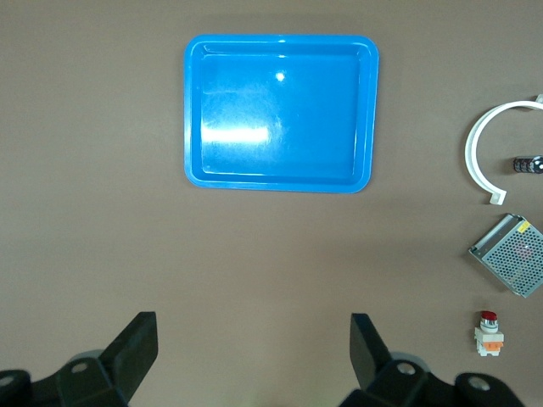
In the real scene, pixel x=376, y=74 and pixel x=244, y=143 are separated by 0.258 m, point to point.
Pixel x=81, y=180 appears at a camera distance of 0.642 m.
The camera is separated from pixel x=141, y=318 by 0.142 m.
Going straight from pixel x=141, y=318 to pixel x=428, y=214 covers 0.579 m.
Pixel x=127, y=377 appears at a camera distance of 0.122 m.
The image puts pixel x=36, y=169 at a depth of 0.645 m.
